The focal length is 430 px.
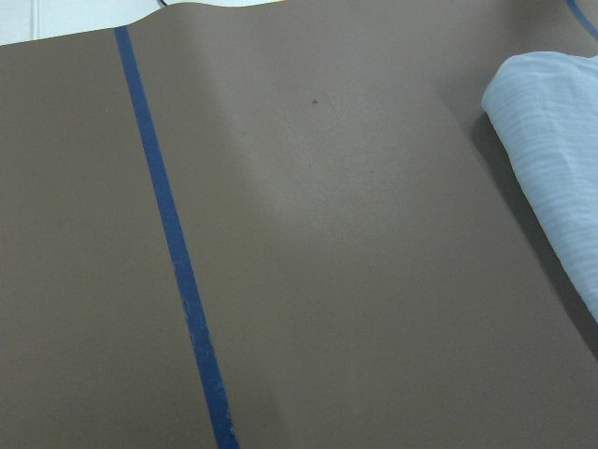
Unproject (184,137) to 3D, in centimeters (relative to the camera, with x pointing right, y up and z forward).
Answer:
(-7.8, 6.1, 29.7)

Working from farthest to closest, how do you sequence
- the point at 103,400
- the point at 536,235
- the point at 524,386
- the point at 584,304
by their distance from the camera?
the point at 536,235 → the point at 584,304 → the point at 524,386 → the point at 103,400

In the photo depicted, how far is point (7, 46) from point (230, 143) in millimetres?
190

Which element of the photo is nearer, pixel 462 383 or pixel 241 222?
pixel 462 383

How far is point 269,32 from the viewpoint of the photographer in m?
0.35

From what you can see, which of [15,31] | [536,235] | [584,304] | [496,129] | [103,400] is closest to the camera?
[103,400]

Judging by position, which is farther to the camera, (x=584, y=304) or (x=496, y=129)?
(x=496, y=129)

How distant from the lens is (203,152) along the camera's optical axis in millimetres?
292

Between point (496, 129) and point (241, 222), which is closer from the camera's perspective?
point (241, 222)

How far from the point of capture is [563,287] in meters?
0.27

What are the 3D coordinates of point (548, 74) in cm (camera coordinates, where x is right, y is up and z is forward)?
(18.5, 11.3, 32.2)

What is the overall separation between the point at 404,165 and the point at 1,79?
0.29 metres

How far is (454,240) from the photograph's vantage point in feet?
0.91

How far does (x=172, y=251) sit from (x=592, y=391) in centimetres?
25.0

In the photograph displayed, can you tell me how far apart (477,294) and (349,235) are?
84mm

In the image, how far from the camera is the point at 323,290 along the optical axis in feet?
0.83

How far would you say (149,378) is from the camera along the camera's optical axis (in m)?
0.22

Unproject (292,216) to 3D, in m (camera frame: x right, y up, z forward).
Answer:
(-0.004, 0.007, 0.275)

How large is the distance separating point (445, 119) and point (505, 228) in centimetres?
9.6

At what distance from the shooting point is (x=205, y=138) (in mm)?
298

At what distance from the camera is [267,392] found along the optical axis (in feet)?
0.74

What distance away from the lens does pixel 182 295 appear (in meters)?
0.24
